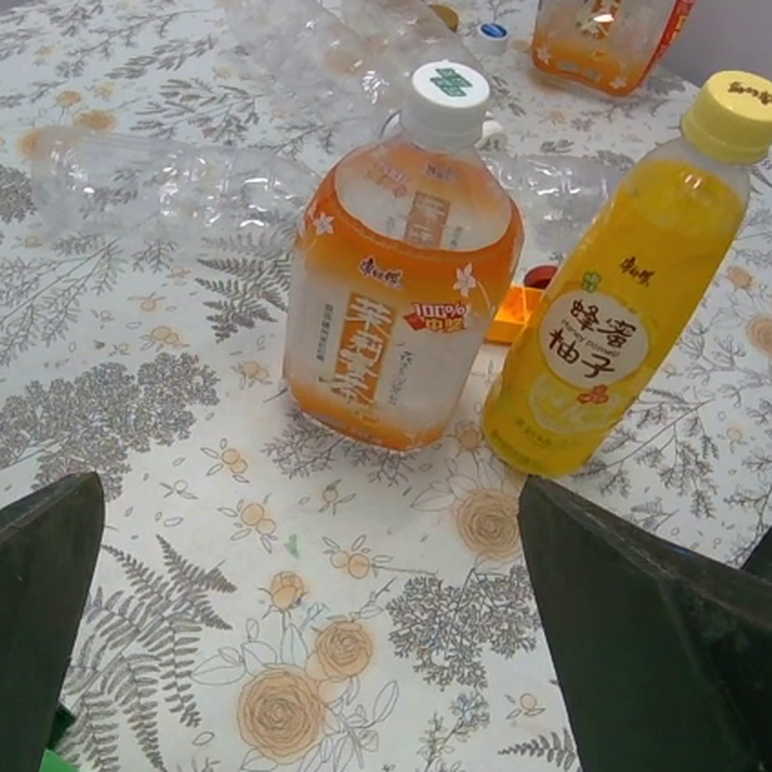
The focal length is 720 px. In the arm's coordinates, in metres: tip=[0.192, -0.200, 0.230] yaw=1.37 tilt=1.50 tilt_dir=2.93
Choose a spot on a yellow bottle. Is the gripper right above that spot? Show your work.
Yellow bottle: pixel (618, 304)
Where the gripper would land: (266, 719)
Gap right in the picture ≈ 0.134 m
Gap up in the picture ≈ 0.134 m
Picture right, in the arm's axes = (cos(yaw), sin(yaw)) = (cos(1.37), sin(1.37)) = (0.199, 0.980)
Picture up, in the arm's axes = (-sin(yaw), cos(yaw)) = (-0.980, 0.199)
Move = gap right × picture right + gap up × picture up = 0.134 × (0.199, 0.980) + 0.134 × (-0.980, 0.199) = (-0.105, 0.158) m
New position = tip + move = (0.192, -0.200) + (-0.105, 0.158) = (0.087, -0.042) m
Length of the move = √((-0.105)² + 0.158²) = 0.190 m
Lined up (within 0.02 m)? 0.190 ≥ 0.02, so no
